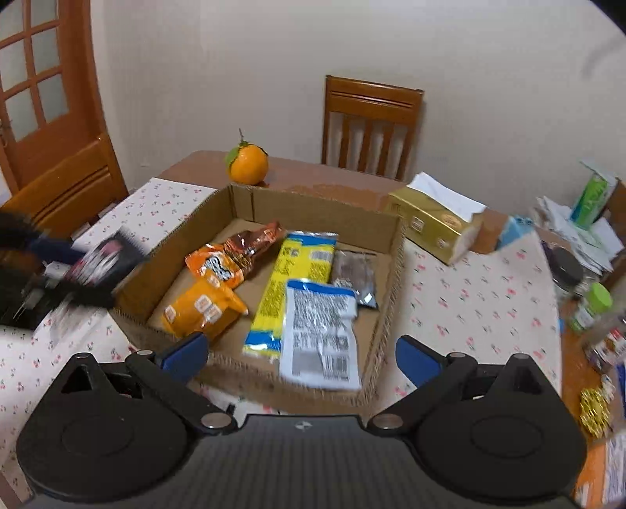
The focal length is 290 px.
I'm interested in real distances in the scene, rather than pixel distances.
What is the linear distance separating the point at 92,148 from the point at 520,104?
4.460 ft

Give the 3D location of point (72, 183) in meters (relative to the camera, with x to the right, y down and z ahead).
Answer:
(-0.479, -0.176, 0.440)

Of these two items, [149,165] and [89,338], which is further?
[149,165]

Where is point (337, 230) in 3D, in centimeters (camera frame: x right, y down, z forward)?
(4.4, -5.2, 38.8)

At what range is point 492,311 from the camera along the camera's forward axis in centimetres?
33.0

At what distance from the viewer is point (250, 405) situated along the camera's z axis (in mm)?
247

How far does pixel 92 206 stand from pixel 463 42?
125.4 centimetres

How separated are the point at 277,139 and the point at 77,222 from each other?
1.005 metres

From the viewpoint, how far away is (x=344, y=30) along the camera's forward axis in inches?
32.55

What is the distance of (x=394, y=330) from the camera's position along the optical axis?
312 millimetres

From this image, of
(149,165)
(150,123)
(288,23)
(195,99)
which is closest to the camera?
(288,23)

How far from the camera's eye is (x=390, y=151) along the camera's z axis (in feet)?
3.539

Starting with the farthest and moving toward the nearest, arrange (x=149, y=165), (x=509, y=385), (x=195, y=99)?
(x=149, y=165) → (x=195, y=99) → (x=509, y=385)

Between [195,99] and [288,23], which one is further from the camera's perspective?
[195,99]

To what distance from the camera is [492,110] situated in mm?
824

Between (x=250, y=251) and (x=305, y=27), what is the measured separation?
42.12 inches

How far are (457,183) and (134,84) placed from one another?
184.3 cm

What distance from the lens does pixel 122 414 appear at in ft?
0.166

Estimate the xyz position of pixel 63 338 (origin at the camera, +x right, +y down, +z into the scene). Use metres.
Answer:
(-0.314, 0.090, 0.275)

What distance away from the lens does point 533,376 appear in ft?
0.212

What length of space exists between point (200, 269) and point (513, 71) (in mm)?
1212

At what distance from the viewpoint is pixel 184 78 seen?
1164mm

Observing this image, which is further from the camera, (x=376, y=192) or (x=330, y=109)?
(x=330, y=109)
